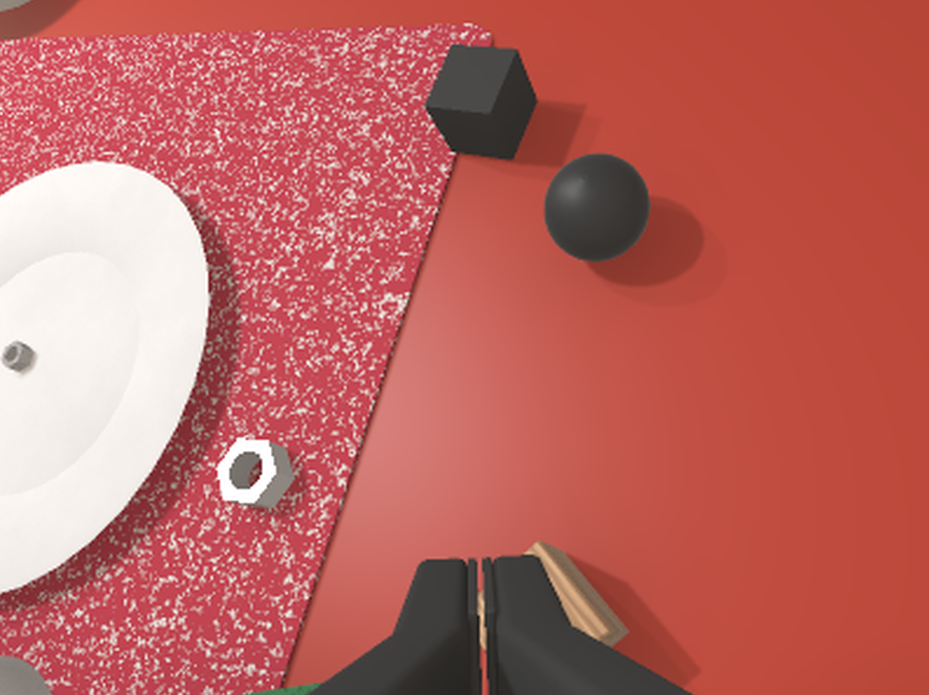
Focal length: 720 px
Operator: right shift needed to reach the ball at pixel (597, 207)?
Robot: yes
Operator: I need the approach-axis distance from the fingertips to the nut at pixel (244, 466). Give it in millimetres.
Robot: Roughly 171 millimetres ahead of the tips.
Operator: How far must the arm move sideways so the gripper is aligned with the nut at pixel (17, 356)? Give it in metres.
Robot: Close to 0.232 metres to the left.
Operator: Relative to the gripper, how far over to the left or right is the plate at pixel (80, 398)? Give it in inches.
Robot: For the plate at pixel (80, 398): 7.6 inches to the left.
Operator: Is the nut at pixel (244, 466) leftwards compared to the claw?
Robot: yes
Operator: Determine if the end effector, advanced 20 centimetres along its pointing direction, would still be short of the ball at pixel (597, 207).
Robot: no
